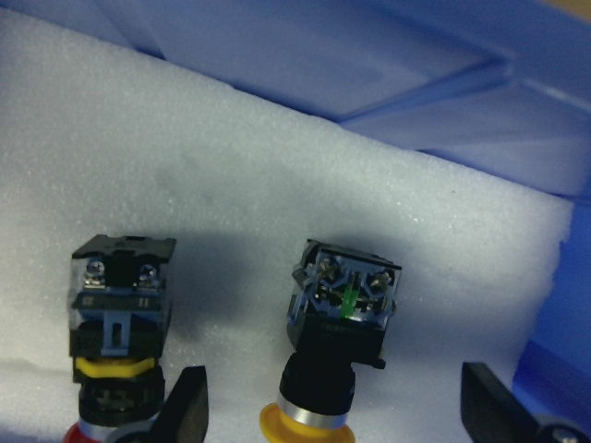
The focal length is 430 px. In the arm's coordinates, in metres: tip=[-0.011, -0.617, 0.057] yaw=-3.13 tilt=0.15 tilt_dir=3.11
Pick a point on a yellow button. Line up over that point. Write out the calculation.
Yellow button: pixel (334, 322)
Going straight down, the gripper lands at: (330, 375)
Offset right in the image ≈ 0.001 m
Offset up in the image ≈ 0.021 m
Image right, in the arm's axes = (cos(yaw), sin(yaw)) = (cos(-3.13), sin(-3.13)) = (-1.000, -0.012)
Image up, in the arm's axes = (-sin(yaw), cos(yaw)) = (0.012, -1.000)
Move = offset right * image right + offset up * image up = 0.001 * (-1.000, -0.012) + 0.021 * (0.012, -1.000) = (-0.001, -0.021) m
New position = tip + move = (-0.011, -0.617) + (-0.001, -0.021) = (-0.012, -0.638) m
Distance to move = sqrt((-0.001)^2 + (-0.021)^2) = 0.021 m
Lined up before the move (within 0.02 m)? 0.021 >= 0.02, so no
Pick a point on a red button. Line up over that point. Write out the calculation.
Red button: pixel (120, 331)
Going straight down, the gripper lands at: (330, 375)
Offset right in the image ≈ -0.072 m
Offset up in the image ≈ 0.026 m
Image right, in the arm's axes = (cos(yaw), sin(yaw)) = (cos(-3.13), sin(-3.13)) = (-1.000, -0.012)
Image up, in the arm's axes = (-sin(yaw), cos(yaw)) = (0.012, -1.000)
Move = offset right * image right + offset up * image up = -0.072 * (-1.000, -0.012) + 0.026 * (0.012, -1.000) = (0.072, -0.025) m
New position = tip + move = (-0.011, -0.617) + (0.072, -0.025) = (0.061, -0.642) m
Distance to move = sqrt(0.072^2 + (-0.025)^2) = 0.076 m
Lined up before the move (within 0.02 m)? 0.076 >= 0.02, so no
